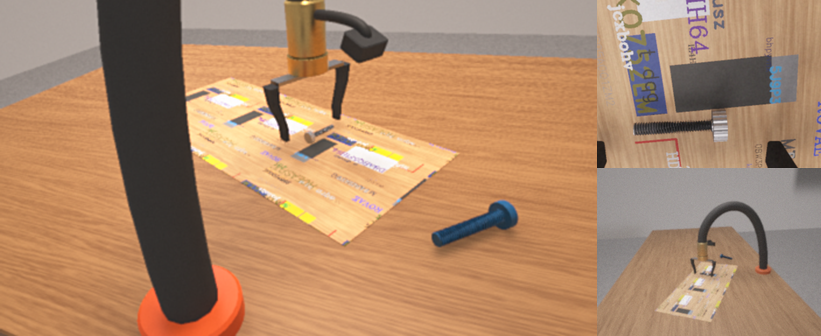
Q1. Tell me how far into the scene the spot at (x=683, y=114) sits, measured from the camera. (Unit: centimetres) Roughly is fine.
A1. Roughly 17 cm

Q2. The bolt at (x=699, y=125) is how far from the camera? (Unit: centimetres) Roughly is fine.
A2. Roughly 16 cm

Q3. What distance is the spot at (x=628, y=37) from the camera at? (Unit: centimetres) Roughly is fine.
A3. Roughly 15 cm

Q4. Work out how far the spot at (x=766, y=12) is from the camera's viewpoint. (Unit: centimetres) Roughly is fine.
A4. Roughly 15 cm

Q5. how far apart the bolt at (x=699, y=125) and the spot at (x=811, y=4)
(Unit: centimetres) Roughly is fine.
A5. Roughly 9 cm

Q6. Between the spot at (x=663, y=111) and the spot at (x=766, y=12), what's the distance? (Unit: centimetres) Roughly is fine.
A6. Roughly 8 cm

